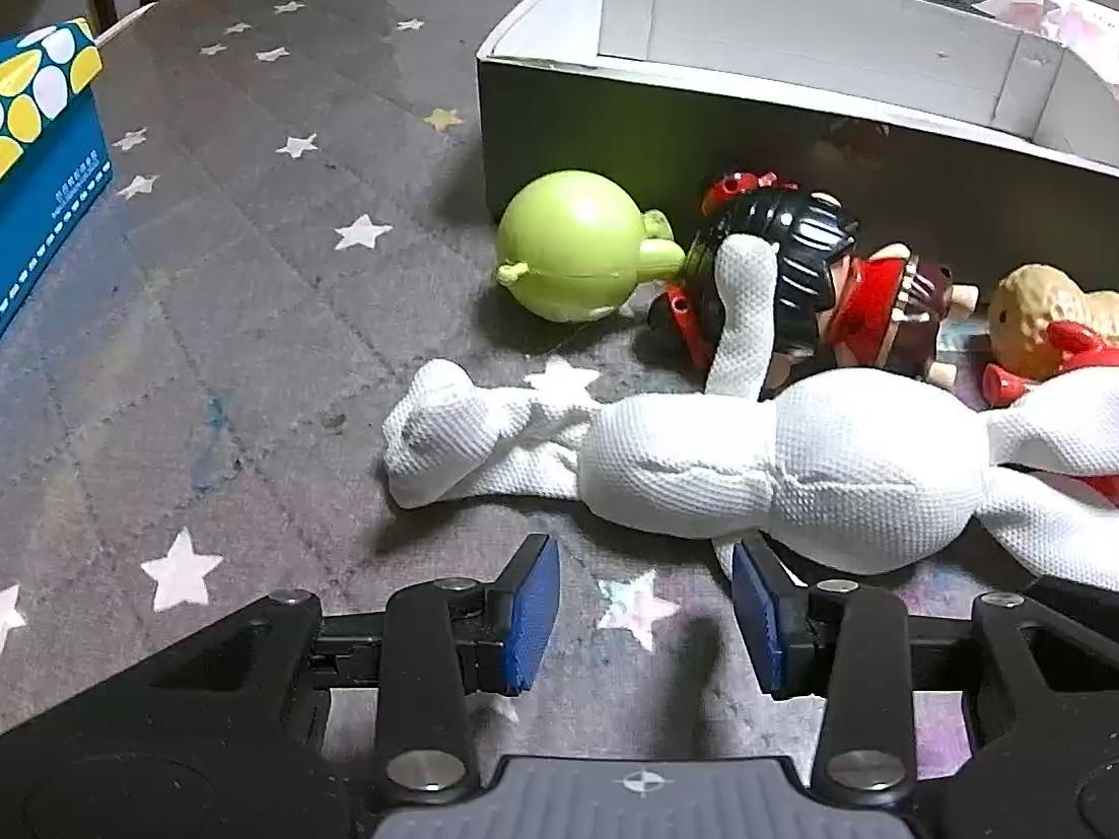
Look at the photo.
Q: What's the depth to the white plush rabbit at pixel x=863, y=471? No need to be exact.
A: Roughly 17 centimetres.
Q: The round green alien toy at pixel x=576, y=241 — depth? No need to be exact.
A: Roughly 22 centimetres.
Q: gripper aperture needed for the round green alien toy at pixel x=576, y=241? No need to be exact.
A: Roughly 5 centimetres.
Q: Checking: how far is the white plush rabbit at pixel x=863, y=471 from the white cardboard box at pixel x=971, y=141? No need to be exact.
A: Roughly 14 centimetres.
